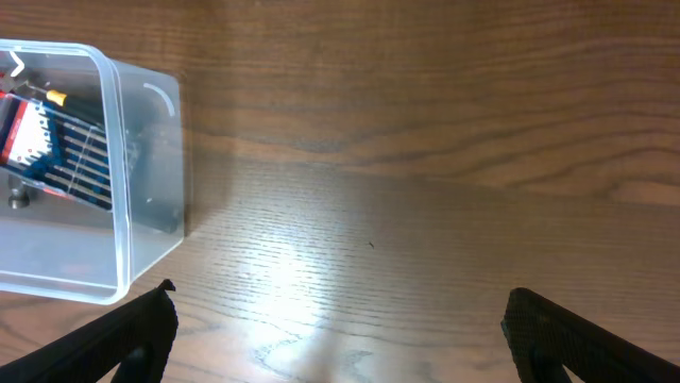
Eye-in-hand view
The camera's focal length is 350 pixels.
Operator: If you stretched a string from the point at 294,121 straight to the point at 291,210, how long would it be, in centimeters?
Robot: 8.1 centimeters
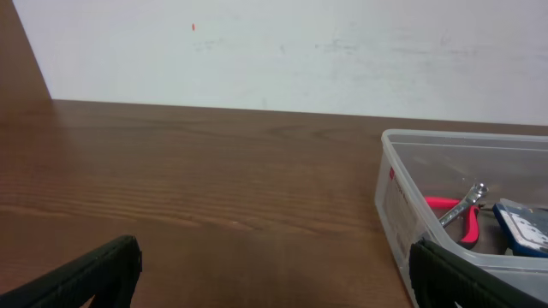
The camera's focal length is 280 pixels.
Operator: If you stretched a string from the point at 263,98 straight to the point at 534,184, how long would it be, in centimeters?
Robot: 46.6 centimeters
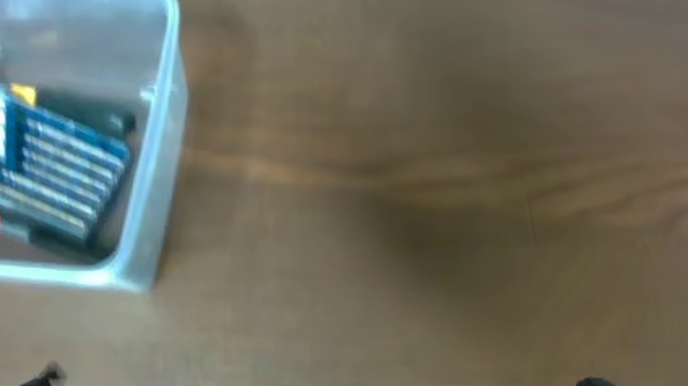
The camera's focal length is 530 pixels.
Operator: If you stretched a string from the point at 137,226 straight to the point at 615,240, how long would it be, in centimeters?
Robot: 33.3 centimeters
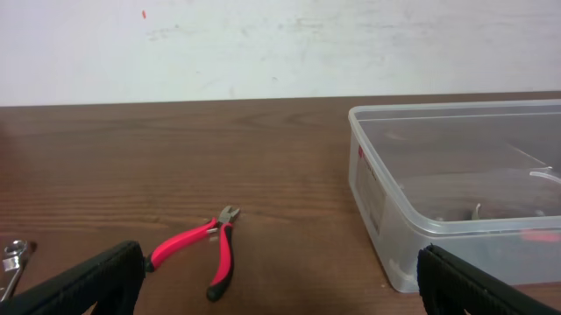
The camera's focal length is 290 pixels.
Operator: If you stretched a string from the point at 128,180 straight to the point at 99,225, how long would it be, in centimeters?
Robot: 7.8 centimeters
